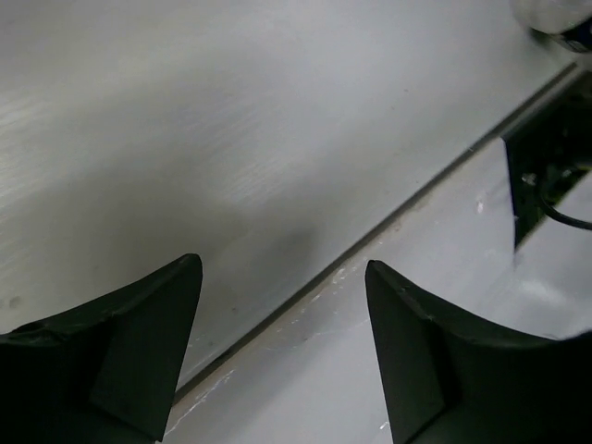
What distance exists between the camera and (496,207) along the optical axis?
303 mm

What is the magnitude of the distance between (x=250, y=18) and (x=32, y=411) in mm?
168

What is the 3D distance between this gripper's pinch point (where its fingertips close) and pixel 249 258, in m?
0.044

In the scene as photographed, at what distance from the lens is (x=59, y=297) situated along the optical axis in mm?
146

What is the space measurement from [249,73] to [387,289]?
0.120 m

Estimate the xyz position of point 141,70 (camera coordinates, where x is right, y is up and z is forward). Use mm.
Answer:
(-63, 63, 147)

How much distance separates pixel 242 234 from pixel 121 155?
0.218ft

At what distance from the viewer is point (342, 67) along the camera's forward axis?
0.200 meters

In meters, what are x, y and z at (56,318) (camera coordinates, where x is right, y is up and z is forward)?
(-0.055, -0.021, 0.082)

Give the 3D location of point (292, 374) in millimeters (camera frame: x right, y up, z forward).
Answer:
(-2, -89, 216)

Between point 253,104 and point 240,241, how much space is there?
68mm

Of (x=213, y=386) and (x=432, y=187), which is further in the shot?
(x=432, y=187)

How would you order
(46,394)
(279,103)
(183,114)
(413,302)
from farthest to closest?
(279,103), (183,114), (413,302), (46,394)

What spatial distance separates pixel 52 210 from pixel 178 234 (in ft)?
0.164

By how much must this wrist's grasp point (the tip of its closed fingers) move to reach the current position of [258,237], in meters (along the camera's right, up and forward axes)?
(-0.014, 0.010, 0.041)

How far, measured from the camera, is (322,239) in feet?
0.700

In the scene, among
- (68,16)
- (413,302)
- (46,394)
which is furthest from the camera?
(68,16)

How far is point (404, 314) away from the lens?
0.317ft

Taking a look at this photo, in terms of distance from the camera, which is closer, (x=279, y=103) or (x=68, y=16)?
(x=68, y=16)

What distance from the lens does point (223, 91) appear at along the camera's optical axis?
0.167m

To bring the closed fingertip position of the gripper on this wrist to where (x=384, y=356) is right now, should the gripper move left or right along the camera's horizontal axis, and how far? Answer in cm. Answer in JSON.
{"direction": "right", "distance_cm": 3.5}

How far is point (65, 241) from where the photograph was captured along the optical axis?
0.143 metres

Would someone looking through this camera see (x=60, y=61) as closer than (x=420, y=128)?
Yes

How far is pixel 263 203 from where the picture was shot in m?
0.188

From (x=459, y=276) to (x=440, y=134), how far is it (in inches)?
4.59

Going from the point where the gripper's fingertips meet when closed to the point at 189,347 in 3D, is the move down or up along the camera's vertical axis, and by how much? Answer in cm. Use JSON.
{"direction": "down", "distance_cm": 4.4}

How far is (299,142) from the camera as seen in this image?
19.3cm
